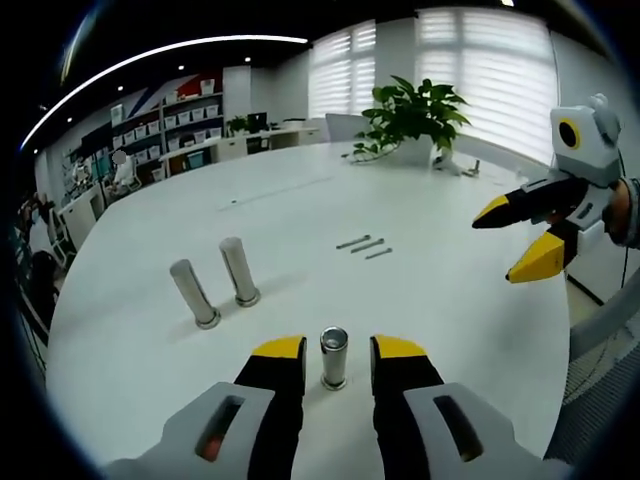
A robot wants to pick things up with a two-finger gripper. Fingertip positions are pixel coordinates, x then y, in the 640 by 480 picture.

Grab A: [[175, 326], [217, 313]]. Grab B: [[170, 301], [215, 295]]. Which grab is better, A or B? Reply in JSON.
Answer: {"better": "B", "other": "misses"}

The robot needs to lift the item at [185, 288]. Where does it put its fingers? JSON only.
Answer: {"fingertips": [[168, 291], [220, 297]]}

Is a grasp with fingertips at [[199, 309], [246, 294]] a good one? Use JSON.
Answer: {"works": false, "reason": "misses"}

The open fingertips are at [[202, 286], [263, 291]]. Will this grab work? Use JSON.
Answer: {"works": false, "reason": "slips"}

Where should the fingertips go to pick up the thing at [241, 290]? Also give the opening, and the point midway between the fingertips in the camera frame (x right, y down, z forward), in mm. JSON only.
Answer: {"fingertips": [[217, 279], [260, 264]], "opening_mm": 42, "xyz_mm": [-84, 24, 175]}

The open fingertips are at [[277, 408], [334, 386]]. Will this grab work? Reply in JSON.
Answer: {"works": false, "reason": "finger_hits_object"}

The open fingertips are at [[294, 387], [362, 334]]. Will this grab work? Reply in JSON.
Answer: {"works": true}

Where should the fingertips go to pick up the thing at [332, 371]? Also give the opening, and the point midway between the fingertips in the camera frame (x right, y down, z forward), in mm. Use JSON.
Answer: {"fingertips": [[303, 361], [363, 363]], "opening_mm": 35, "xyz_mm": [0, 70, 112]}

